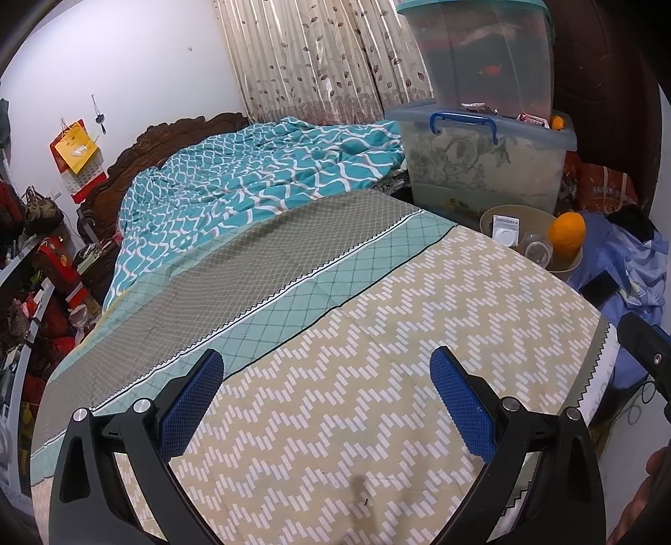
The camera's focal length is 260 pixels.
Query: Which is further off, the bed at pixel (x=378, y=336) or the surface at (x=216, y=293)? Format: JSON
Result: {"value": "surface at (x=216, y=293)"}
